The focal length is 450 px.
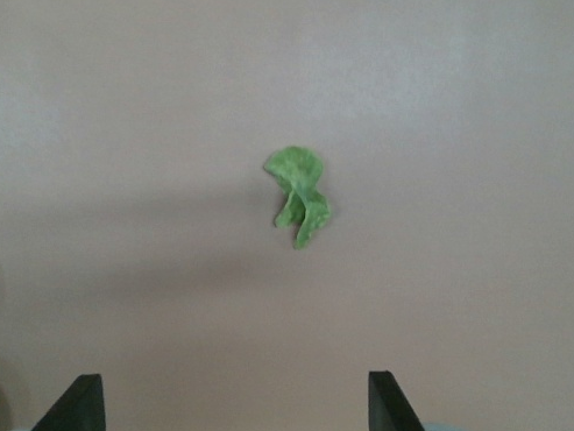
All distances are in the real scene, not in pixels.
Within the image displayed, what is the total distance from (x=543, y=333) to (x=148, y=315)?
534 millimetres

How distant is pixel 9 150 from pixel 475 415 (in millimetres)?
734

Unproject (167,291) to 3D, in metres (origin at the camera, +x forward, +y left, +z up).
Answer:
(0.616, 0.166, -0.105)

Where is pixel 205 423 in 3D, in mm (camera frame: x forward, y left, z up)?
(649, 119, -303)

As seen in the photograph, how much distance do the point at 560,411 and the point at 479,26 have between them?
0.52 meters

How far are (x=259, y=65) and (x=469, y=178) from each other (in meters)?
0.30

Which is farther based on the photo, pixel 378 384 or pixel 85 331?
pixel 85 331

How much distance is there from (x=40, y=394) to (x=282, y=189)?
1.556ft

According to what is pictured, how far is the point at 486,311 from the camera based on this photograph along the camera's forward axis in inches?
23.81

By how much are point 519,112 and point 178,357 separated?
0.55 meters

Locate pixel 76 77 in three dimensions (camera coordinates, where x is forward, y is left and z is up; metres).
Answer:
(0.569, 0.273, 0.179)

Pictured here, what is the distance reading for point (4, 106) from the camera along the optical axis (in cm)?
57.9

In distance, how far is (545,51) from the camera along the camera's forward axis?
54.6 centimetres

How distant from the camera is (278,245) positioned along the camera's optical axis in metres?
0.60

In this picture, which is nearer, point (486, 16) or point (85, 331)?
point (486, 16)

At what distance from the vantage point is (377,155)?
574mm

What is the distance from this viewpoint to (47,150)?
58.7 cm

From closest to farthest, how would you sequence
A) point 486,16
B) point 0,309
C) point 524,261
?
1. point 486,16
2. point 524,261
3. point 0,309

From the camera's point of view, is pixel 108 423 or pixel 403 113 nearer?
pixel 403 113

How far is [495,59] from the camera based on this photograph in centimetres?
54.9

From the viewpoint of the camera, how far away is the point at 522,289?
0.60 metres

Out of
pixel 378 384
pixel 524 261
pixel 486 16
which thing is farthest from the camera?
pixel 524 261

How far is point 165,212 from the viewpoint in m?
0.60
